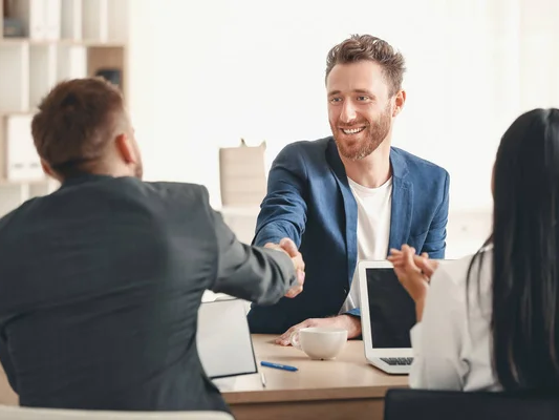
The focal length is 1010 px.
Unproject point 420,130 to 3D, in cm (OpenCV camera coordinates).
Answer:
(93, -53, 673)

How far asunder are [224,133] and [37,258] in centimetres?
512

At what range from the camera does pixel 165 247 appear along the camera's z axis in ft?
5.70

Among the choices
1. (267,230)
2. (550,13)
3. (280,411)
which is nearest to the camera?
(280,411)

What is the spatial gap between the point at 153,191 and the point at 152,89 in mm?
5124

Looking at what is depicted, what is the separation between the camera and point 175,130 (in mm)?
6824

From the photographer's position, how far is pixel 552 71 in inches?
262

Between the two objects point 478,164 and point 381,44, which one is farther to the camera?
point 478,164

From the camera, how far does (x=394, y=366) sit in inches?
91.5

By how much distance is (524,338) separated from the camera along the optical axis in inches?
69.1

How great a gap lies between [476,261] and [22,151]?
503 centimetres

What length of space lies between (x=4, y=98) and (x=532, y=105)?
11.3 ft

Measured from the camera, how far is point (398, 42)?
22.0 feet

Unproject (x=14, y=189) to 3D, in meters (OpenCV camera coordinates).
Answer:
(-1.74, -0.13, 6.59)

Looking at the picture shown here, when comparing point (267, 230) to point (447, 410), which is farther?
point (267, 230)

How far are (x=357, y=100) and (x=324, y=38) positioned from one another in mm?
3874

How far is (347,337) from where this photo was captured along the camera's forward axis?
2.69 m

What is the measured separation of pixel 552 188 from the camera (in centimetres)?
177

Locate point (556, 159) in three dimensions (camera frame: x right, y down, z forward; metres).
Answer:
(0.49, -0.09, 1.78)

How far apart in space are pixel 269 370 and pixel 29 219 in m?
0.76

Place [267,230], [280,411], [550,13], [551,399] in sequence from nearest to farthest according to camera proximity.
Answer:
[551,399] < [280,411] < [267,230] < [550,13]

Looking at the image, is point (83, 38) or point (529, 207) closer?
point (529, 207)

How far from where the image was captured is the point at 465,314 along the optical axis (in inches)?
72.2
